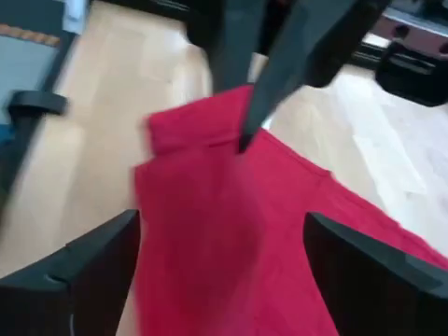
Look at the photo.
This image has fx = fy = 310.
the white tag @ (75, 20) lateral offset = left: 175 millimeters
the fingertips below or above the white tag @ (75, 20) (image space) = below
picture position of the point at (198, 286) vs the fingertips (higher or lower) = lower
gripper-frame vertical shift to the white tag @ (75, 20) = up: 102 millimeters
